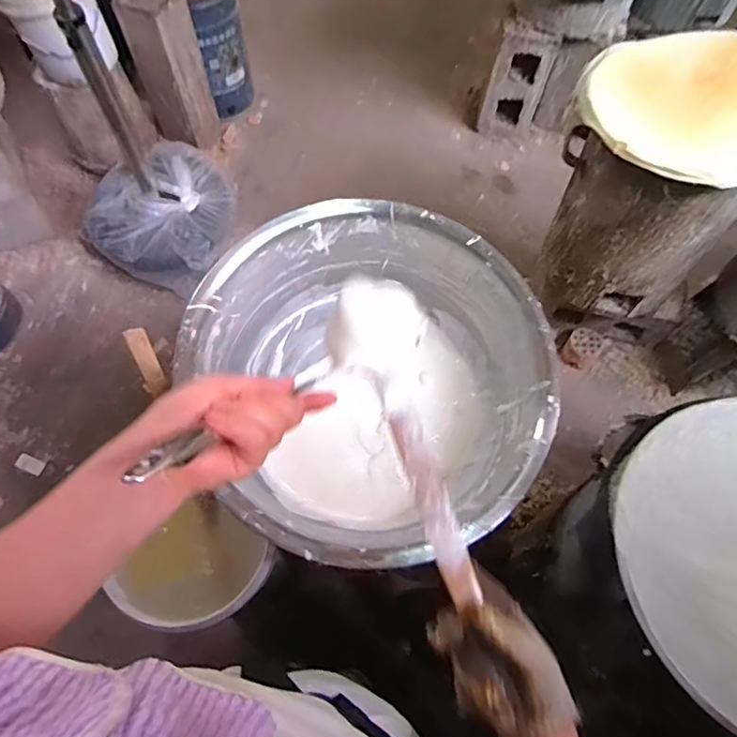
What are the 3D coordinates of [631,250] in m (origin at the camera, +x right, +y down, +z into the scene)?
(0.609, -0.271, 1.229)

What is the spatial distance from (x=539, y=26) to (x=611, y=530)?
1700 mm

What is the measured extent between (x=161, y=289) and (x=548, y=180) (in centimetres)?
145.4

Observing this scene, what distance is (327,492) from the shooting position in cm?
87.9

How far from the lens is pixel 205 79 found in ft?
6.079

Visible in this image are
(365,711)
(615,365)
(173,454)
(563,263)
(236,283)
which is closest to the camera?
(173,454)

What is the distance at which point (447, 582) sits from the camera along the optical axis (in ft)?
1.521

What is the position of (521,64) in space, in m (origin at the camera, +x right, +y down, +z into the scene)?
(0.519, -1.029, 1.805)

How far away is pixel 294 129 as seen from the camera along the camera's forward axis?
6.744ft

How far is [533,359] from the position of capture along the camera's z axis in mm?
803

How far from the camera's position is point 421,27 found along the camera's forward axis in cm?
251.5

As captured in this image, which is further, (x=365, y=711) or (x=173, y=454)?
(x=365, y=711)

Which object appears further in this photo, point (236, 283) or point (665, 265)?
point (665, 265)

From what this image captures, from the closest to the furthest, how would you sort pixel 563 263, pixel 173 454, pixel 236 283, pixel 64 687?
pixel 64 687
pixel 173 454
pixel 236 283
pixel 563 263

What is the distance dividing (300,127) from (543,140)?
950mm

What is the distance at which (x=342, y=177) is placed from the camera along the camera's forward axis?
6.370ft

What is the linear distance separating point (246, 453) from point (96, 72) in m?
1.384

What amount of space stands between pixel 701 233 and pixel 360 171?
3.890ft

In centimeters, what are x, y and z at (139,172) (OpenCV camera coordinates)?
(-72.1, -61.6, 164.3)

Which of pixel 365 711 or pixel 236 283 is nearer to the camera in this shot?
pixel 365 711

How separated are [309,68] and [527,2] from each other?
2.954 ft

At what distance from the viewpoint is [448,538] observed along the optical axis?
0.477 meters

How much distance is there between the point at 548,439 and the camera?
0.766 m
